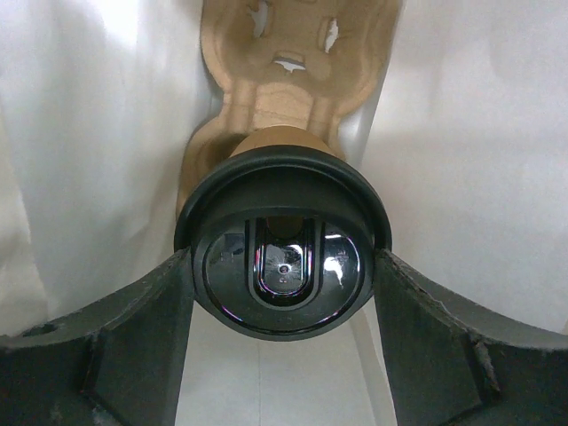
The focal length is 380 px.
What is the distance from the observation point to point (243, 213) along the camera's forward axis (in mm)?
128

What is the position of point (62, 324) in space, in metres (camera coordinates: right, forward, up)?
(-0.046, 0.080, -0.023)

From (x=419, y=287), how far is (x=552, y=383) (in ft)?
0.174

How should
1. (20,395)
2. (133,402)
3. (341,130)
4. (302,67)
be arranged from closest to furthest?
1. (20,395)
2. (133,402)
3. (302,67)
4. (341,130)

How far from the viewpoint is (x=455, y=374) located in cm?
7.5

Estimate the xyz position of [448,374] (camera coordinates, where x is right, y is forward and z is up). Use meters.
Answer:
(0.034, 0.079, -0.034)

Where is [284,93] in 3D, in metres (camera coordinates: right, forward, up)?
(0.000, 0.228, 0.071)

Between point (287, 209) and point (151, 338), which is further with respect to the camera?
point (287, 209)

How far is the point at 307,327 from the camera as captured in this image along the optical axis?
0.158 meters

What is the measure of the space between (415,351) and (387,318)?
1.06 inches

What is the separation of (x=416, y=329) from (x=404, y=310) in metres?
0.011

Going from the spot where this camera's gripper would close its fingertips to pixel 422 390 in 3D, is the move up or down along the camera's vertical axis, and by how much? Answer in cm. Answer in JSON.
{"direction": "down", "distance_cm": 2.7}

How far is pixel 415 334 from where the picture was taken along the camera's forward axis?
0.099 metres

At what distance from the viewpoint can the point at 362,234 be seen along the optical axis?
0.135 metres

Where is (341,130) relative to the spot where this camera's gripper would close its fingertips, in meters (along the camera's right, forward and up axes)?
(0.037, 0.100, 0.071)

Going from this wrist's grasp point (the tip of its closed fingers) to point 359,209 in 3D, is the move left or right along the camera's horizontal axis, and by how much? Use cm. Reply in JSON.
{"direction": "right", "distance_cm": 2.8}

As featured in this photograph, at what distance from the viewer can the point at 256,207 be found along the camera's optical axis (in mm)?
127

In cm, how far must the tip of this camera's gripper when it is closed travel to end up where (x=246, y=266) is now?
1.6

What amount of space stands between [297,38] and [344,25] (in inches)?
1.07

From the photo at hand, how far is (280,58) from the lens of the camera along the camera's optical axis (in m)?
0.221

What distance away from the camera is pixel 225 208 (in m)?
0.132

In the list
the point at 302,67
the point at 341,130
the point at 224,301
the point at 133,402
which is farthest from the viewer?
the point at 341,130

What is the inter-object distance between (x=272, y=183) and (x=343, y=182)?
0.027m

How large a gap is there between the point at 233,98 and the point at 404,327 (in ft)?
0.539

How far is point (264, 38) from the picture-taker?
21.5 centimetres

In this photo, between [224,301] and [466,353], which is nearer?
[466,353]

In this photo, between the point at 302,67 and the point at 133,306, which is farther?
the point at 302,67
